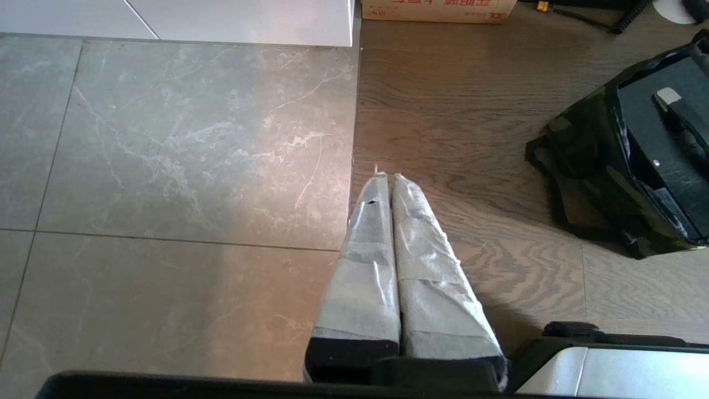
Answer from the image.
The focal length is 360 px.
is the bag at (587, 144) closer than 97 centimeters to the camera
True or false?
true
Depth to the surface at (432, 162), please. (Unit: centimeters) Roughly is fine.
The surface at (432, 162) sits about 70 centimeters away.
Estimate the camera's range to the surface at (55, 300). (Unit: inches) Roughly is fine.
It's about 26 inches away.
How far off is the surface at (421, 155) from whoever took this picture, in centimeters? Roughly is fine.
That's 71 centimeters.
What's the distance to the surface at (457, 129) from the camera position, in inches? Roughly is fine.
Maybe 28 inches.
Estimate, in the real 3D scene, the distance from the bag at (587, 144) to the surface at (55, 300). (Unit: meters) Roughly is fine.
roughly 1.01 meters
